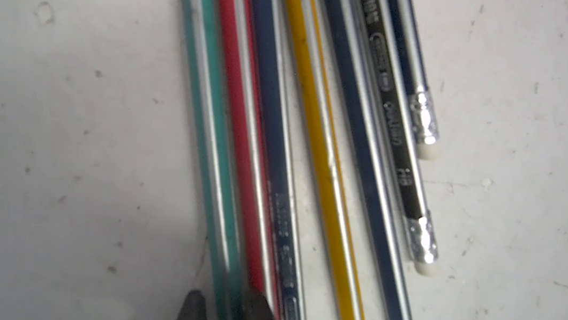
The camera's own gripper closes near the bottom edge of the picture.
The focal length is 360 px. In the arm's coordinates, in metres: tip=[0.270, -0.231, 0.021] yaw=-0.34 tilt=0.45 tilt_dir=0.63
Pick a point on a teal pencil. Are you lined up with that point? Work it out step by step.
Teal pencil: at (198, 13)
Going straight down, the gripper lands at: (229, 306)
Gap right in the image: about -0.008 m
Gap up in the image: about 0.071 m
Image right, in the arm's axes = (cos(yaw), sin(yaw)) = (cos(-0.34), sin(-0.34)) = (0.943, -0.333)
Image up, in the arm's axes = (-sin(yaw), cos(yaw)) = (0.333, 0.943)
Move = gap right * image right + gap up * image up = -0.008 * (0.943, -0.333) + 0.071 * (0.333, 0.943) = (0.016, 0.070) m
Target = tip + move = (0.270, -0.231) + (0.016, 0.070) = (0.286, -0.161) m
Distance to move = sqrt(0.016^2 + 0.070^2) = 0.072 m
Lined up (within 0.02 m)? 0.072 >= 0.02, so no
